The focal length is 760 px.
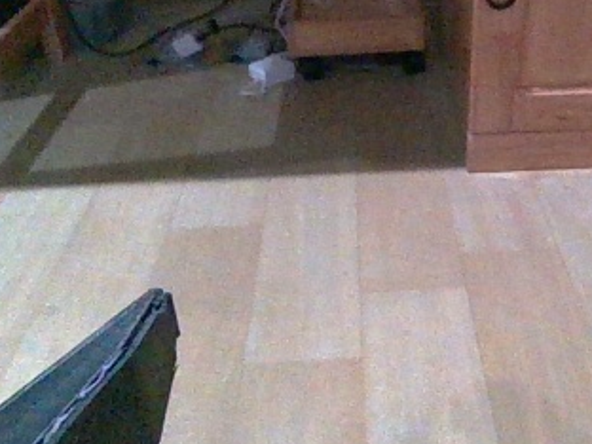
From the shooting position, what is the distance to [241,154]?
47.74 inches

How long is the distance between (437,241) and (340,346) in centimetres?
21.4

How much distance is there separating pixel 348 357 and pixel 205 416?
0.519 feet

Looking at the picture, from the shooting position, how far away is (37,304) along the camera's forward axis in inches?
38.42

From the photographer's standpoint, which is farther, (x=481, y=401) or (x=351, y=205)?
(x=351, y=205)

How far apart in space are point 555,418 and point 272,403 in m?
0.286

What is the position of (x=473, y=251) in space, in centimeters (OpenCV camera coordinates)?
(22.9, 3.8, 96.3)

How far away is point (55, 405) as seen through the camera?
0.273ft

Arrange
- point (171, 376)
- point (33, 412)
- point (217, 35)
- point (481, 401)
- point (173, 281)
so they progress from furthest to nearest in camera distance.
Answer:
1. point (217, 35)
2. point (173, 281)
3. point (481, 401)
4. point (171, 376)
5. point (33, 412)

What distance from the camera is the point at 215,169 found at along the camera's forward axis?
1.184 metres

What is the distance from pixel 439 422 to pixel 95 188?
65.0 cm

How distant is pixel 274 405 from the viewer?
2.633 feet

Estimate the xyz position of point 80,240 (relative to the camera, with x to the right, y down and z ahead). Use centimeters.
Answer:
(-28.4, 2.1, 107.6)

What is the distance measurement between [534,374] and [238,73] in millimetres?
877

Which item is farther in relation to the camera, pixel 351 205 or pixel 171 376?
pixel 351 205

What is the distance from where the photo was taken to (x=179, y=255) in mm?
1024

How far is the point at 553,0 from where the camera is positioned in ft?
3.158

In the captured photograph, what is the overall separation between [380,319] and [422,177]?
30.2cm

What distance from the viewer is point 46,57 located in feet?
5.229

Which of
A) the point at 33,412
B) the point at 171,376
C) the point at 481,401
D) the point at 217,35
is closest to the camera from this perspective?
the point at 33,412

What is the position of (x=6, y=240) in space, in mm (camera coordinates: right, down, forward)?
(-384, 21, 1095)

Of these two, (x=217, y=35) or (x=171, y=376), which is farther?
(x=217, y=35)

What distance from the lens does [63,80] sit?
149.0cm
